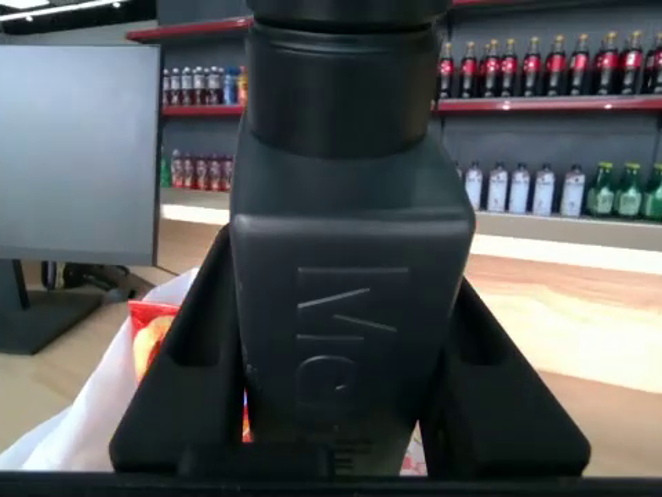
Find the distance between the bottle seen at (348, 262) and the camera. 65 millimetres.
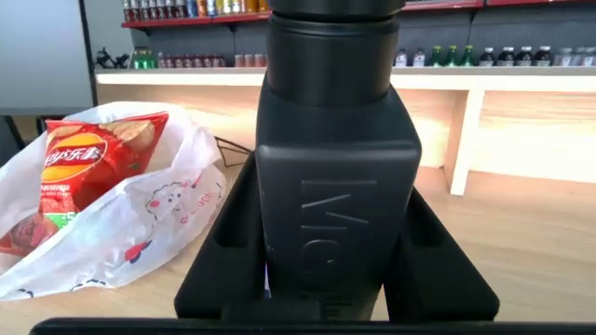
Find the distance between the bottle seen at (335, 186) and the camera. 66 millimetres.
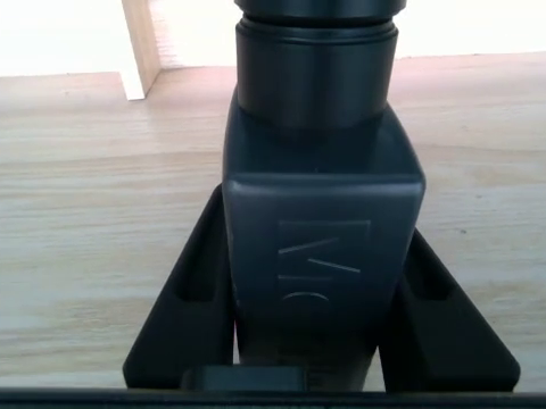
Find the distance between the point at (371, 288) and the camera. 75 millimetres.
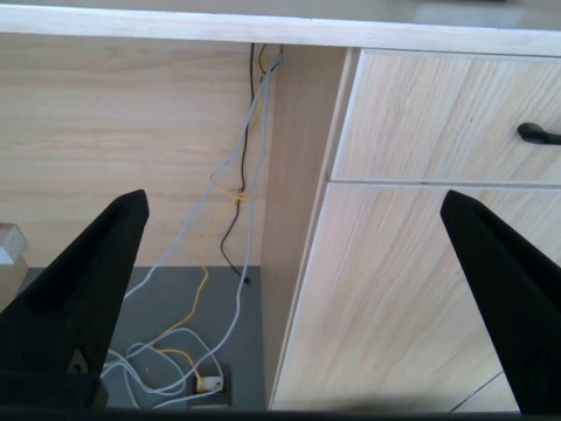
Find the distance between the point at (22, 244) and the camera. 1094 millimetres.
